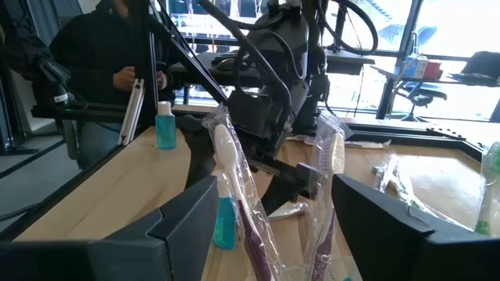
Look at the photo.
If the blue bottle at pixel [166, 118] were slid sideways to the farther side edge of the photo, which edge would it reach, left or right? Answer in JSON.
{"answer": "right"}

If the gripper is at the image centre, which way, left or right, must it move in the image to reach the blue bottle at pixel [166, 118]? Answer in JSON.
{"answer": "left"}

